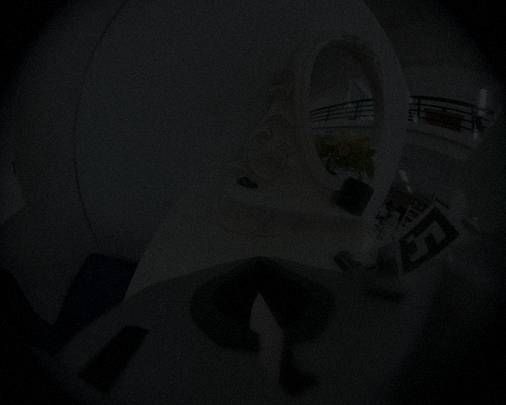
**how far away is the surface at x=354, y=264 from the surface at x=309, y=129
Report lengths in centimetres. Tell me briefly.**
approx 37.3 cm

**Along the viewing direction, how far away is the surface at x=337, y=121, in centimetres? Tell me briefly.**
That's 351.0 cm.

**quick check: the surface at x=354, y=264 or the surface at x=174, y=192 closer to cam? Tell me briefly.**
Closer: the surface at x=354, y=264

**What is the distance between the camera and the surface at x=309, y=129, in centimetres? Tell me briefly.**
Somewhere near 28.7 cm.

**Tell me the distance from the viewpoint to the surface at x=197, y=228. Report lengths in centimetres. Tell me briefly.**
Depth: 23.3 cm.

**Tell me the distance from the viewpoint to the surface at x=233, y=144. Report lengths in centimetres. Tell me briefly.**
Somewhere near 31.5 cm.

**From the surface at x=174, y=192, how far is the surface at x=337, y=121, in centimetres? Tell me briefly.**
555.2 cm or so.

